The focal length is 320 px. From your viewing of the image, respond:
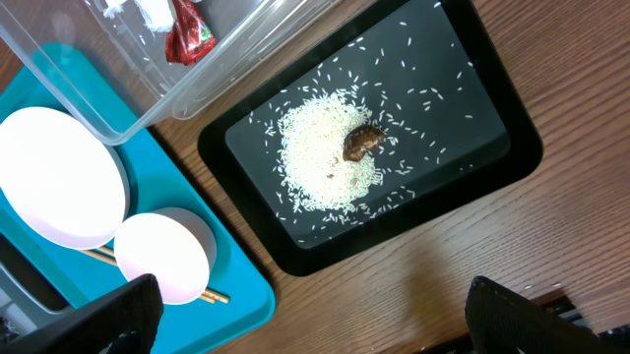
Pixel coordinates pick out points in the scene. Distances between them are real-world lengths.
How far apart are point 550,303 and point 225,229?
36.6cm

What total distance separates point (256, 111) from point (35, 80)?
272 mm

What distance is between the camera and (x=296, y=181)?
0.349 meters

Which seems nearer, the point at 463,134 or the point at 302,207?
the point at 463,134

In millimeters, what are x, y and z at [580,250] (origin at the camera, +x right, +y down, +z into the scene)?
(266, 74, 314)

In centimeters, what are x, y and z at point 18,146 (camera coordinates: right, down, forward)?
(-36.9, -3.7, 39.7)

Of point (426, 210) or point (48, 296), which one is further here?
point (48, 296)

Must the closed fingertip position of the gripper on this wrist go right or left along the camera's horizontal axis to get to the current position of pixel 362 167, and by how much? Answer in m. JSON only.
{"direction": "right", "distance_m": 0.052}

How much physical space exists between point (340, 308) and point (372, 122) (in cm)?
23.3

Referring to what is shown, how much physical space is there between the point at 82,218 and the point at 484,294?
488mm

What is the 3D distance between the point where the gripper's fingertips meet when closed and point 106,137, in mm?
245

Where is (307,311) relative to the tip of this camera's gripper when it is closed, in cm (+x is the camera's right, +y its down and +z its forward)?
(-0.6, 13.8, 31.2)

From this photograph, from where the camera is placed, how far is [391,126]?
310 mm

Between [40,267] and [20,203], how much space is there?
4.32 inches

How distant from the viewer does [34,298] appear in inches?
17.91

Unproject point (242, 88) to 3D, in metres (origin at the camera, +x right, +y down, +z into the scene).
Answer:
(-0.072, -0.090, 0.329)

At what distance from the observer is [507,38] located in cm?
27.0

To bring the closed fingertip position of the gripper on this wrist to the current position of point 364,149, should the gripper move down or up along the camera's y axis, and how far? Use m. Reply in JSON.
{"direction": "up", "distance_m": 0.060}

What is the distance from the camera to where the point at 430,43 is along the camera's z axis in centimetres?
28.1

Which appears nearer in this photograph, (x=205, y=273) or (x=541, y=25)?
(x=541, y=25)

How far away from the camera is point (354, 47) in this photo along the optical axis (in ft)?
0.967

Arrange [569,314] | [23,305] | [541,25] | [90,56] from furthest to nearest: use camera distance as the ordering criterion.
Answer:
1. [23,305]
2. [90,56]
3. [569,314]
4. [541,25]

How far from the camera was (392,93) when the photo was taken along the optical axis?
30.1 centimetres

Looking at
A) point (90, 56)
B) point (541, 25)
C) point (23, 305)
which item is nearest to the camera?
point (541, 25)

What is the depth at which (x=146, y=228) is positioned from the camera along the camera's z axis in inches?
13.95

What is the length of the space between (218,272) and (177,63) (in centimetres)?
25.9

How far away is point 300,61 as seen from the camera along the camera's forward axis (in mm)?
306
